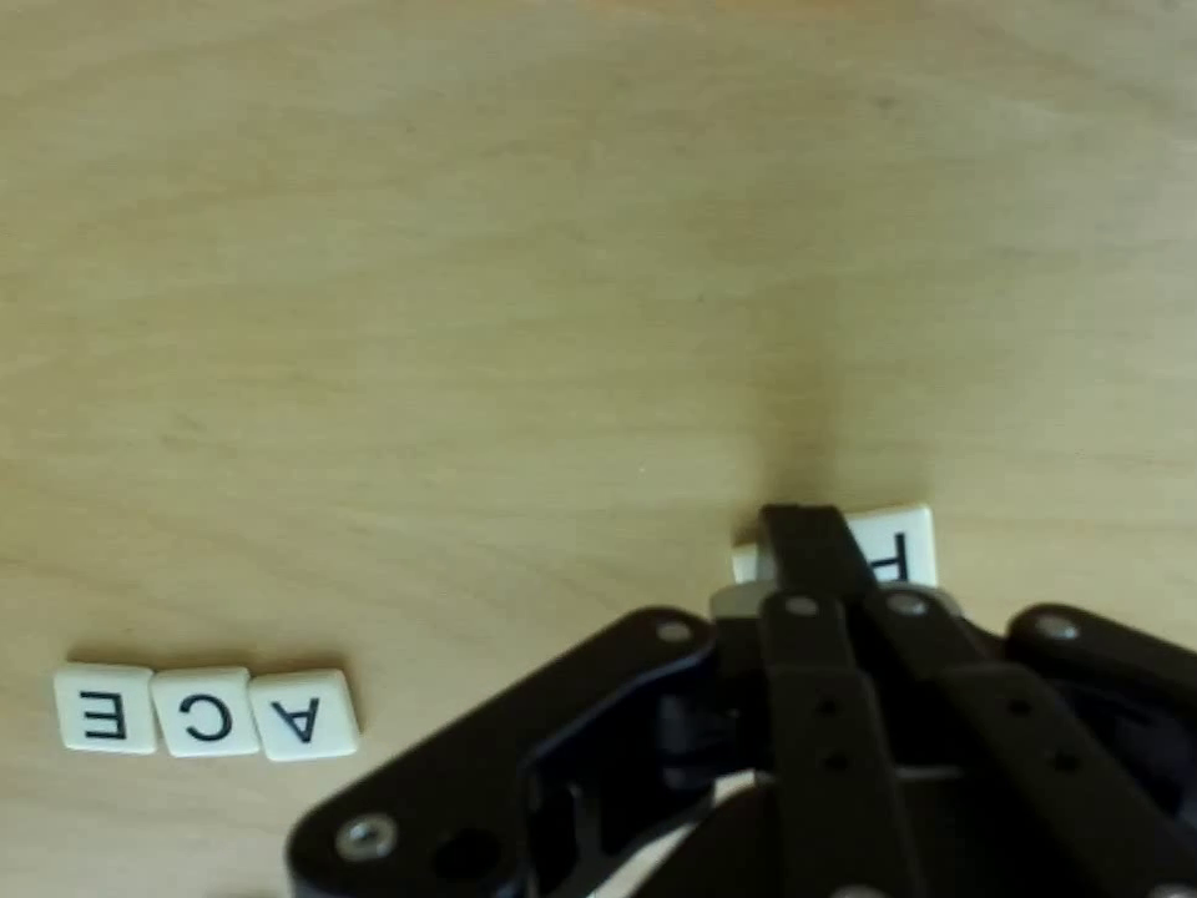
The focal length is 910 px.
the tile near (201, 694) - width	19 mm
